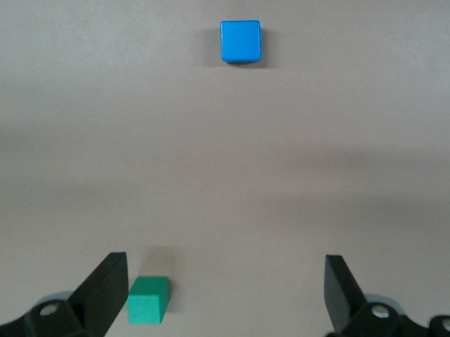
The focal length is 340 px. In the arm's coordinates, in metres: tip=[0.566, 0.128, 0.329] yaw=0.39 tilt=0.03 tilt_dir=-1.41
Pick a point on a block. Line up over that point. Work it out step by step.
Block: at (241, 35)
Spot straight below the gripper: (244, 147)
Gap right in the image ~ 0.001 m
Gap up in the image ~ 0.151 m
Image right, in the arm's axes = (cos(yaw), sin(yaw)) = (cos(0.39), sin(0.39)) = (0.925, 0.380)
Image up, in the arm's axes = (-sin(yaw), cos(yaw)) = (-0.380, 0.925)
Move = gap right * image right + gap up * image up = 0.001 * (0.925, 0.380) + 0.151 * (-0.380, 0.925) = (-0.056, 0.140) m
Target = tip + move = (0.566, 0.128) + (-0.056, 0.140) = (0.510, 0.268) m
Length of the move = sqrt((-0.056)**2 + 0.140**2) = 0.151 m
Already lined up (within 0.02 m)? 0.151 >= 0.02, so no
